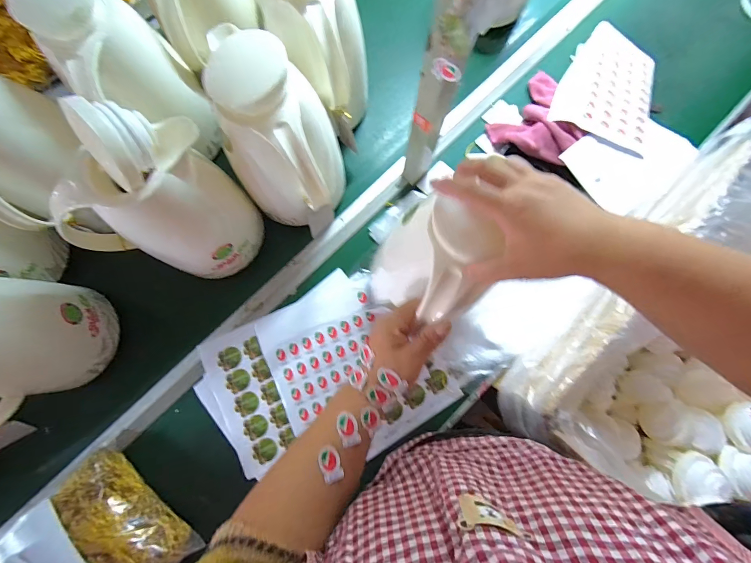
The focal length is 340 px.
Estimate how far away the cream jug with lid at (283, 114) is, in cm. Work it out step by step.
Opposite edges: (219, 26), (310, 225)
Physical size: about 29.8 cm
Size in pixels = sqrt((310 - 219)^2 + (225 - 26)^2) = 219 px
Depth = focal length * physical size / size in pixels = 340 * 29.8 / 219 = 46.3 cm
